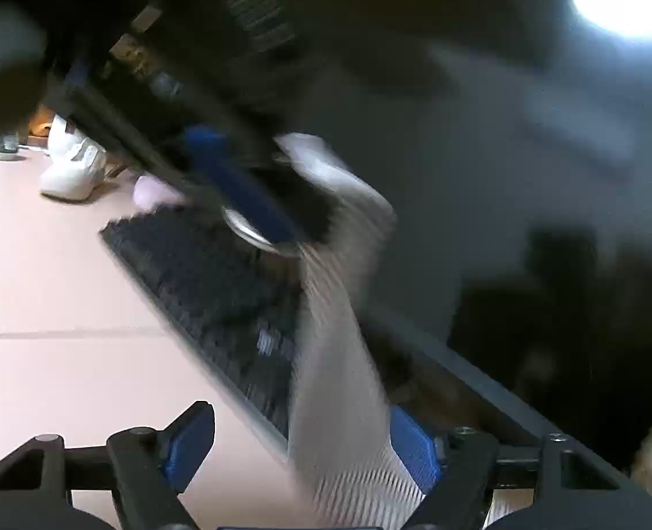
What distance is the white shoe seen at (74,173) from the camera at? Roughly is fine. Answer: 56 cm
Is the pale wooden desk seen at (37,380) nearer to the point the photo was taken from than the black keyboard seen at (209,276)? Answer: yes
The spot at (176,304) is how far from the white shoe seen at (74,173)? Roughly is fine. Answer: 38 cm
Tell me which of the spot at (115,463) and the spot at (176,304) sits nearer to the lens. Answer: the spot at (115,463)
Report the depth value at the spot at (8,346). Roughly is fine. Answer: 24 cm
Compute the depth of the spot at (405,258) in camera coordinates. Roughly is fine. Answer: 29 cm
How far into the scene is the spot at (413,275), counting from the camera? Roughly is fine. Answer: 28 cm
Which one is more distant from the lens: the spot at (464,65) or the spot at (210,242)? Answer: the spot at (210,242)
